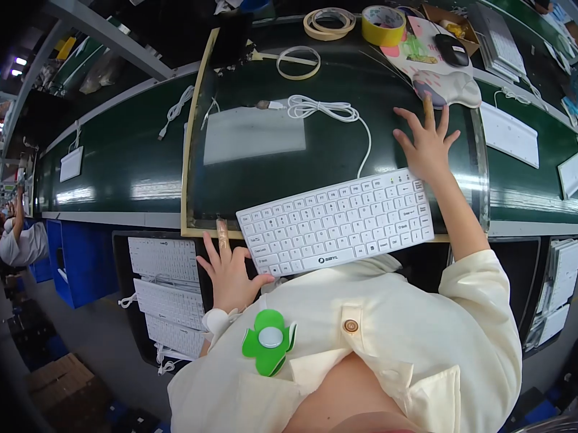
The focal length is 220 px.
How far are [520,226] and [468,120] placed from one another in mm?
343

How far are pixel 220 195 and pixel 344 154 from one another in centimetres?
23.7

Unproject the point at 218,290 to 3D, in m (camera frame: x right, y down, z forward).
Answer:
(-0.110, 0.112, 0.316)

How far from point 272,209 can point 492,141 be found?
1.837ft

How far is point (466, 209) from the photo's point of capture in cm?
25.5

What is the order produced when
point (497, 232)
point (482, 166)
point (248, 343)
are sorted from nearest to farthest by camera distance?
point (248, 343)
point (482, 166)
point (497, 232)

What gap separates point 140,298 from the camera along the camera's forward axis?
1.961 ft

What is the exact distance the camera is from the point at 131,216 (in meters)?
0.553

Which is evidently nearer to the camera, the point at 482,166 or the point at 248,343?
the point at 248,343

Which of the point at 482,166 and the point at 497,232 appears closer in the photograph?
the point at 482,166

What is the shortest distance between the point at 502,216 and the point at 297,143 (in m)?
0.534

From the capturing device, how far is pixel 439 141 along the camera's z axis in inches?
10.94

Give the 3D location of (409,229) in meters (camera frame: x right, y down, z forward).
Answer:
(0.186, 0.019, 0.312)

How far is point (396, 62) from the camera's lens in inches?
12.30

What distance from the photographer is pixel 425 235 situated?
309mm

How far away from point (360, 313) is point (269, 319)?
0.313 ft

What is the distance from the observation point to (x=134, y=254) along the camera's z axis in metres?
0.595

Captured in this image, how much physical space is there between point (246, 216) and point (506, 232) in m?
0.616

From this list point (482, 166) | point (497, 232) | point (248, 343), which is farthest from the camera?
point (497, 232)

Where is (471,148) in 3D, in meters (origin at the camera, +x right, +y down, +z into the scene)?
(0.338, -0.132, 0.302)

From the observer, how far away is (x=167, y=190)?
0.520 metres

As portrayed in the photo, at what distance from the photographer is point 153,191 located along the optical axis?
1.750ft
